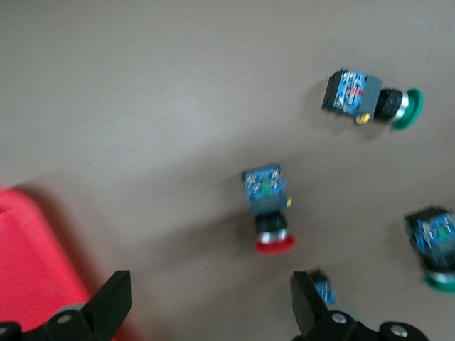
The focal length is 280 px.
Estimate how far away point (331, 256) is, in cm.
28.2
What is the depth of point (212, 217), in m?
0.270
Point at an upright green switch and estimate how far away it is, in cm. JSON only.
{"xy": [435, 249], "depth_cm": 25.8}
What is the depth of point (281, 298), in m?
0.284
